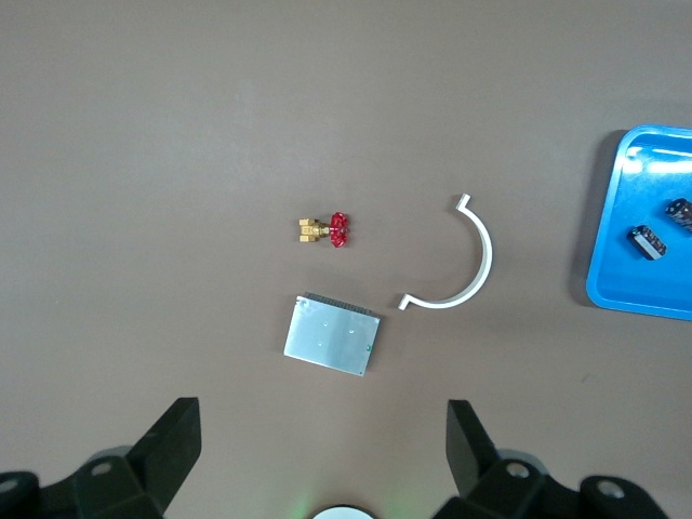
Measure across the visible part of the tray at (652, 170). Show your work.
Real size ≈ 26.6 cm
Opposite edges: (639, 127), (639, 313)
Size in the image = 313 − 127 = 186 px
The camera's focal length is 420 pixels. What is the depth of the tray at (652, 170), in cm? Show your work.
Distance from the camera = focal length × real size ÷ size in the image = 420 × 26.6 ÷ 186 = 60.1 cm
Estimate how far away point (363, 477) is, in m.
0.72
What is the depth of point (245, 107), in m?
0.63
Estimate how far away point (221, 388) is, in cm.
70.9
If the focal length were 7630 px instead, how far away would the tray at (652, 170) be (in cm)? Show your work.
Distance from the camera = focal length × real size ÷ size in the image = 7630 × 26.6 ÷ 186 = 1091.2 cm
